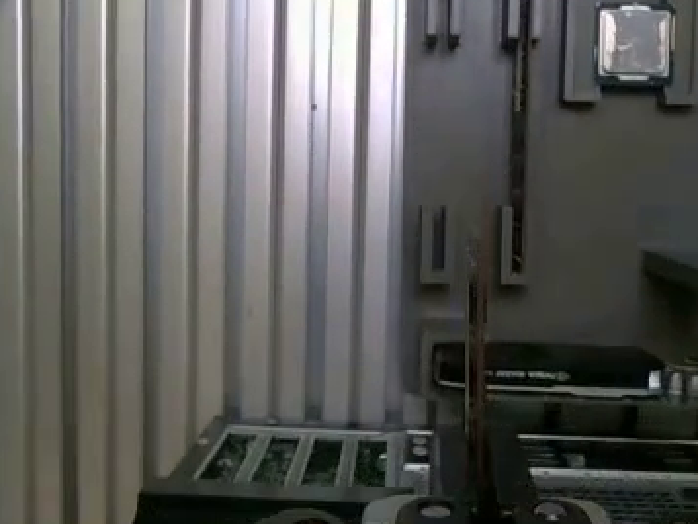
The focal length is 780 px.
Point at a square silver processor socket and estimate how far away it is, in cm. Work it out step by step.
Location: (634, 32)
Opposite edges: (633, 82), (636, 4)
Span in the image = sqrt((636 - 633)**2 + (82 - 4)**2) = 78 px
Real span ~ 3.5 cm
Depth = focal length * real span / span in the image = 780 * 3.5 / 78 = 35.0 cm
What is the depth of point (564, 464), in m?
0.34
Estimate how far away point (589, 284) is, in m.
0.37
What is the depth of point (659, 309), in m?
0.37
